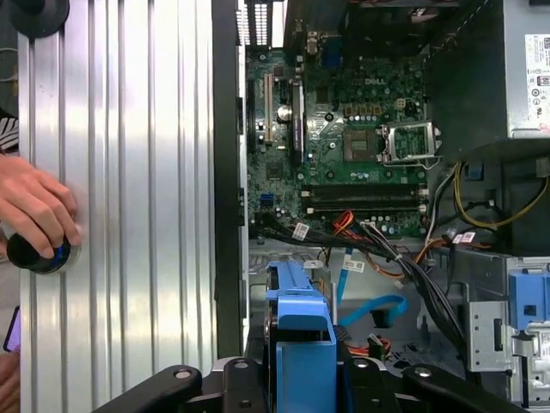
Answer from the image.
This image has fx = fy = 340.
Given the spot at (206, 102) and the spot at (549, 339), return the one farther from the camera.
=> spot at (206, 102)
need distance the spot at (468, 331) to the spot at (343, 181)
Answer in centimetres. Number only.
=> 21.7
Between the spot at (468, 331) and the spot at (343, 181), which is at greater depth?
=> spot at (343, 181)
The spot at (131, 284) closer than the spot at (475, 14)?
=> no
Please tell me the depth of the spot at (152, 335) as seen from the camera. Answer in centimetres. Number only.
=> 45.1
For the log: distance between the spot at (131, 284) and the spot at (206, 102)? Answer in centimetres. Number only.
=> 26.2
